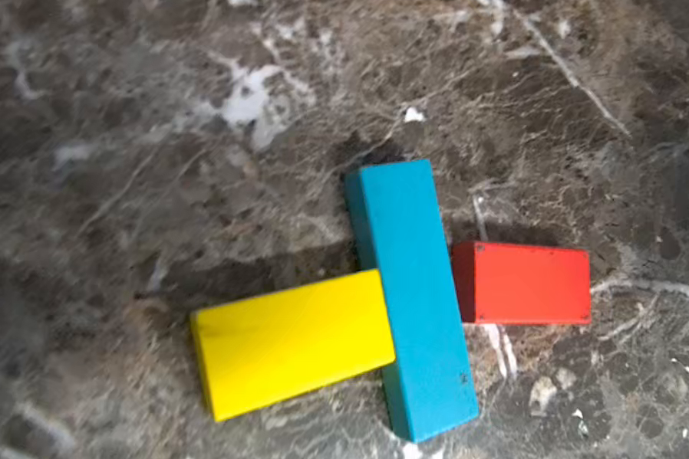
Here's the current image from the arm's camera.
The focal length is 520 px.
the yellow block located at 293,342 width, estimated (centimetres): 3
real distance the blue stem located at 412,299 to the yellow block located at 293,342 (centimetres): 4
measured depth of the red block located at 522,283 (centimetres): 20
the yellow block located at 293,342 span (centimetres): 6
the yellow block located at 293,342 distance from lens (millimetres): 159
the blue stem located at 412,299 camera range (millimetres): 179
